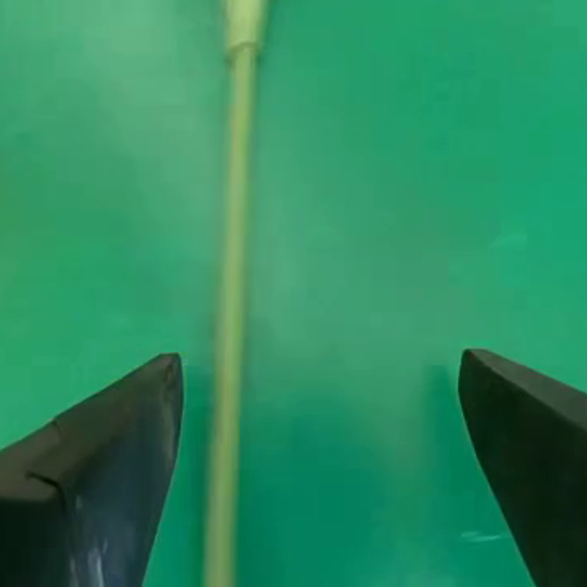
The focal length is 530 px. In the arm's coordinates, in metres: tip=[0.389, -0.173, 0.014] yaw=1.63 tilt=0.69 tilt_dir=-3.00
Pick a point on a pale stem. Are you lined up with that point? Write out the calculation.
Pale stem: pixel (229, 310)
Going straight down, the gripper lands at: (315, 387)
Offset right in the image ≈ -0.020 m
Offset up in the image ≈ 0.018 m
Image right, in the arm's axes = (cos(yaw), sin(yaw)) = (cos(1.63), sin(1.63)) = (-0.059, 0.998)
Image up, in the arm's axes = (-sin(yaw), cos(yaw)) = (-0.998, -0.059)
Move = offset right · image right + offset up · image up = -0.020 · (-0.059, 0.998) + 0.018 · (-0.998, -0.059) = (-0.017, -0.021) m
Target = tip + move = (0.389, -0.173) + (-0.017, -0.021) = (0.372, -0.194) m
Distance to move = √((-0.017)² + (-0.021)²) = 0.027 m
Lined up (within 0.02 m)? 0.027 ≥ 0.02, so no
